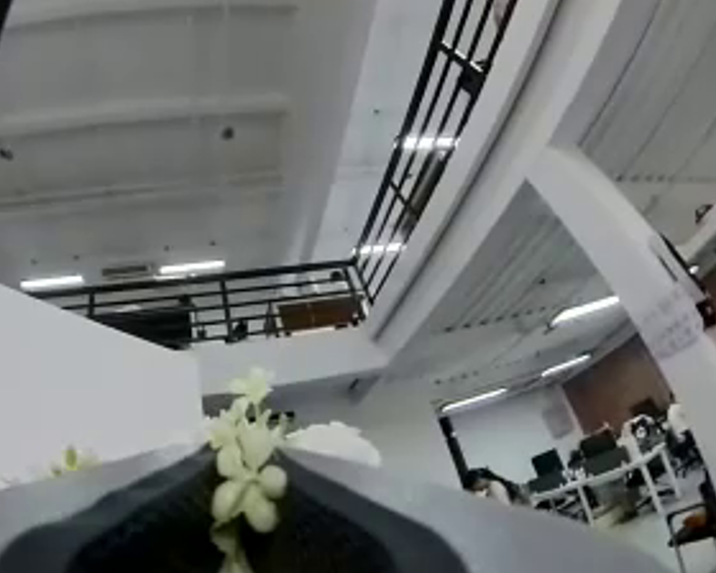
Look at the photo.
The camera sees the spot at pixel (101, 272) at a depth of 643 cm.
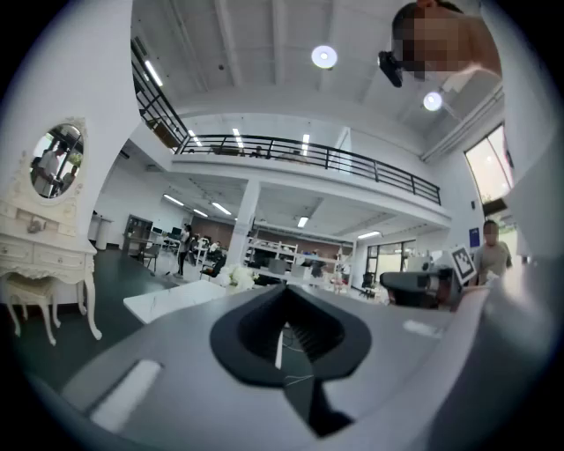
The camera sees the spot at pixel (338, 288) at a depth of 221 cm.
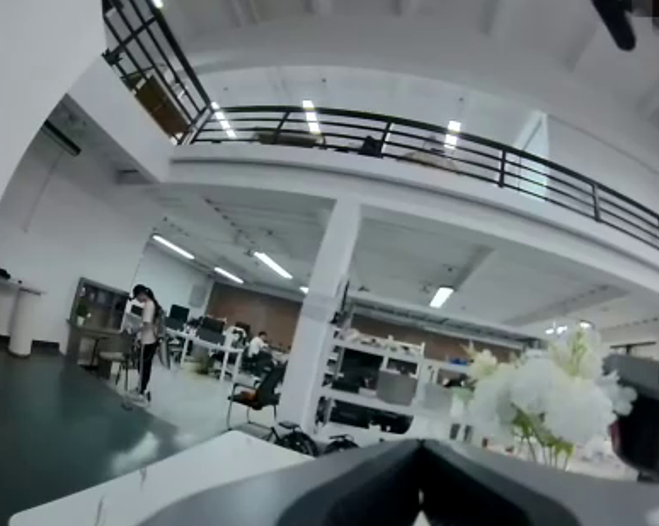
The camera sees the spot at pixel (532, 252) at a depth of 203 cm.
